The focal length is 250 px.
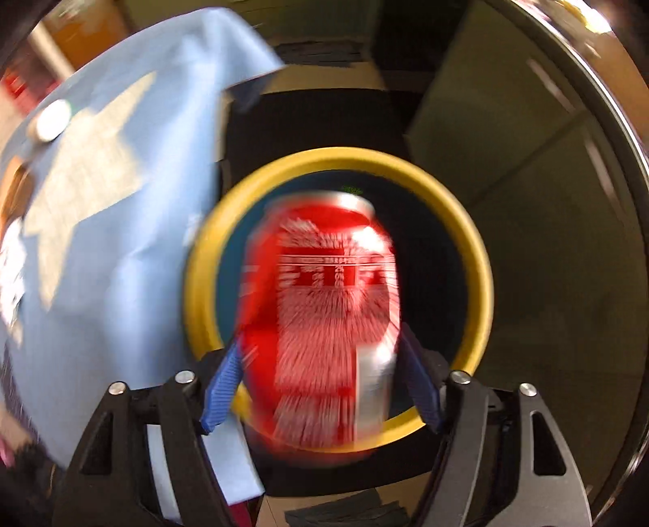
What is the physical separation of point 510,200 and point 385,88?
0.897 meters

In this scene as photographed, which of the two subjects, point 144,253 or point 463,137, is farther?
point 463,137

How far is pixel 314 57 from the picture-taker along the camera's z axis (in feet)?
3.335

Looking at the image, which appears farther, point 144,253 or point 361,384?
point 144,253

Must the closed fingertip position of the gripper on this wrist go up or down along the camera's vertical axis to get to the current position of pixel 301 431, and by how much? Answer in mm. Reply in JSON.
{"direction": "down", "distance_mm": 33}

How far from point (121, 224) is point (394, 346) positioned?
6.27 inches

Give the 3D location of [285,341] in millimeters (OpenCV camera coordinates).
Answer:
(-14, 29, 95)

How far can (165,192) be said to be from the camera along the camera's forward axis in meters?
0.126

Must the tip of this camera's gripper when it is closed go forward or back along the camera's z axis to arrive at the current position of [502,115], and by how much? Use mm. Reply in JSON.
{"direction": "forward", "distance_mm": 233}

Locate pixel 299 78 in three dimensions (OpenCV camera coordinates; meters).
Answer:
(-0.115, -0.925, 0.976)

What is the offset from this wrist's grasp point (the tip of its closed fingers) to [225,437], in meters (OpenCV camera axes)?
(-0.068, 0.082, 0.004)

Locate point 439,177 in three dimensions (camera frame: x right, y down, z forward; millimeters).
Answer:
(376, -285, 706)

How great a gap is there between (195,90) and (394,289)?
196 millimetres

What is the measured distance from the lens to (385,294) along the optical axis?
10.0cm

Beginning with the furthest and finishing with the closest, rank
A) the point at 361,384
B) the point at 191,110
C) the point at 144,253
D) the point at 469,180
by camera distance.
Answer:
the point at 469,180 → the point at 191,110 → the point at 144,253 → the point at 361,384

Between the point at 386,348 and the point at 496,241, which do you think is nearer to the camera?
the point at 386,348

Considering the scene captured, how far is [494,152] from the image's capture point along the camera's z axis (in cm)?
43.1

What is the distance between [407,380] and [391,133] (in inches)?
40.59

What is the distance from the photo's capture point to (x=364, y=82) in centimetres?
97.8

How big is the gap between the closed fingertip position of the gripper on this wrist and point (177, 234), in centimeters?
11.1

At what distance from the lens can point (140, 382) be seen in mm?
100

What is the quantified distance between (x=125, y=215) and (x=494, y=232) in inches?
25.73

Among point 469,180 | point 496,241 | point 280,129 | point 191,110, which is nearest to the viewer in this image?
point 191,110

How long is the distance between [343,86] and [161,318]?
124.3 centimetres

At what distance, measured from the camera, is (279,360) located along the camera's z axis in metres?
0.093

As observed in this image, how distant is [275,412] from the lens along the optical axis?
3.53 inches

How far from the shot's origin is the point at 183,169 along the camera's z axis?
0.450 feet
